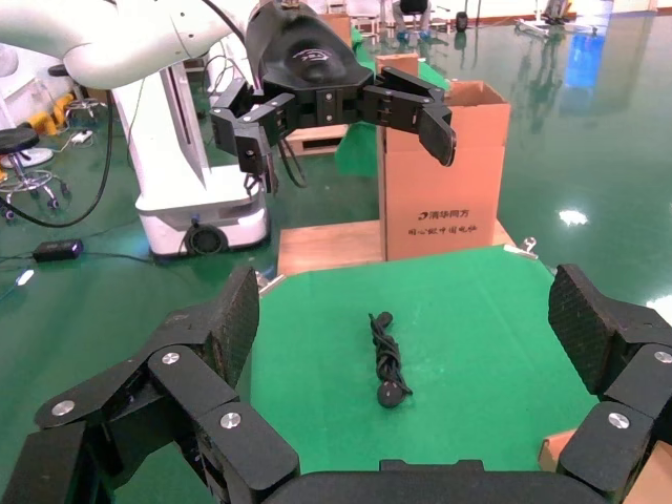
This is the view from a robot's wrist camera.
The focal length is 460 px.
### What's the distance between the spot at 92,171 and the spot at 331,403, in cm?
Roughly 256.4 cm in a straight line.

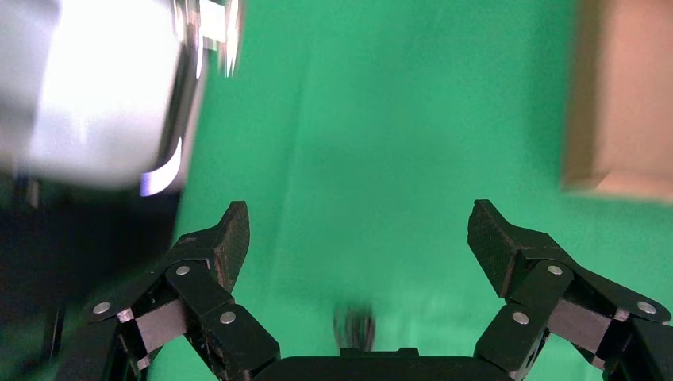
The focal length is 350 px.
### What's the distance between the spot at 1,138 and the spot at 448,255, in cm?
Roughly 42.4 cm in a straight line.

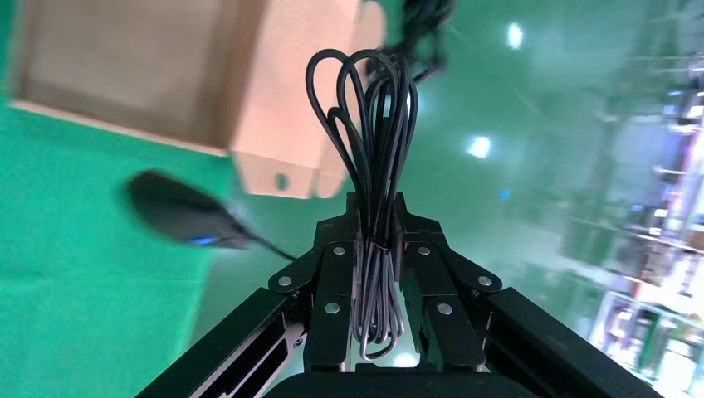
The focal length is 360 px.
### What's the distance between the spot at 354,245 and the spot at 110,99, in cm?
Roughly 34.8 cm in a straight line.

